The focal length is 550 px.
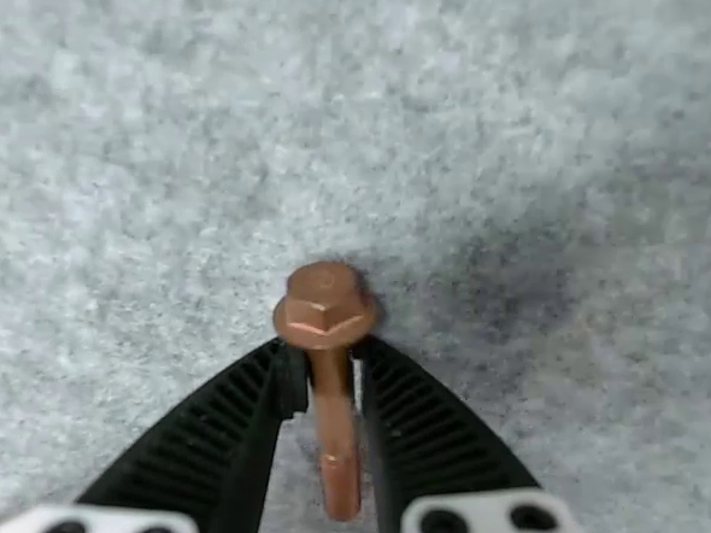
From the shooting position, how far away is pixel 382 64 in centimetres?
9.4

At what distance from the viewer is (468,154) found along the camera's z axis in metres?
0.103

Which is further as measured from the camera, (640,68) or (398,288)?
(398,288)

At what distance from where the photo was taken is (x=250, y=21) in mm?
91

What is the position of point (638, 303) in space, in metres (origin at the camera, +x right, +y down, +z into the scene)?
(0.059, 0.008, 0.119)

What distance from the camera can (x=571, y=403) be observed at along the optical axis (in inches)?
5.27

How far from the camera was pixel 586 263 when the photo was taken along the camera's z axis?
0.375 feet

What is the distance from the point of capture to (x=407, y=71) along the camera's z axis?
0.095 meters

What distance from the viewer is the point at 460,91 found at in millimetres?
96

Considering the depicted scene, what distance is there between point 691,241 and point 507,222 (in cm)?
3.6

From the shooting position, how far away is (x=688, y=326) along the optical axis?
0.122m

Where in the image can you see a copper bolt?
(329, 339)

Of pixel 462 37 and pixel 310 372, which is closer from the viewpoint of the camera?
pixel 462 37

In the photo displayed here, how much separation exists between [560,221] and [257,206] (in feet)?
0.196

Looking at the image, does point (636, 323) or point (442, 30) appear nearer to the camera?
point (442, 30)

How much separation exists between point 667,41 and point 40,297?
13.2 centimetres

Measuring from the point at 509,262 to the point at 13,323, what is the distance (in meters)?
0.111

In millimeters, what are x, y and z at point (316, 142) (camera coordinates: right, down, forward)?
(-7, -23, 102)
